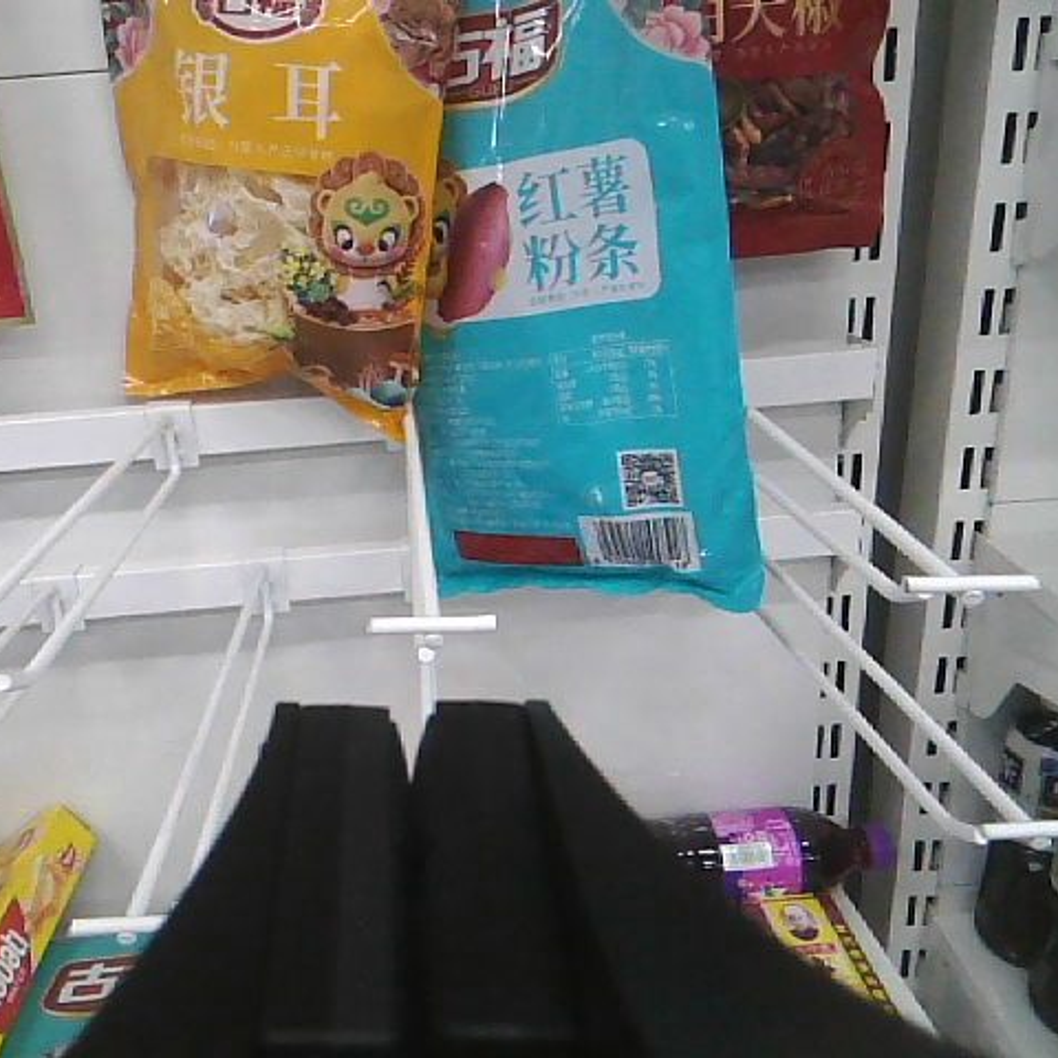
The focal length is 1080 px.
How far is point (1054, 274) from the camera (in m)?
0.64
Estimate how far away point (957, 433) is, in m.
0.68
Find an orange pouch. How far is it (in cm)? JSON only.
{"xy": [281, 199], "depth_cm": 52.3}
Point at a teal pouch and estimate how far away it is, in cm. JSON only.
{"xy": [585, 309], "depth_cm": 51.4}
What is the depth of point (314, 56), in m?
0.49
